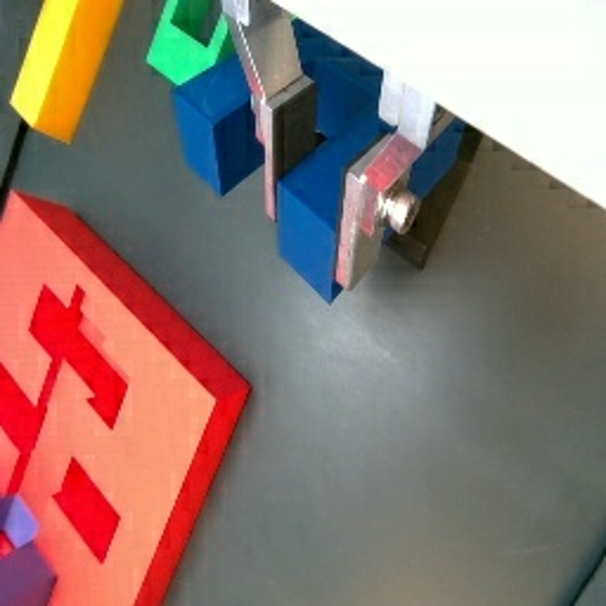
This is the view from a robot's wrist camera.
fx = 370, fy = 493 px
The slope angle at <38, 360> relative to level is 2 degrees.
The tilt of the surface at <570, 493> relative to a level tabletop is 0 degrees.
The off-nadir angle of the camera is 19 degrees.
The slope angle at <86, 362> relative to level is 81 degrees.
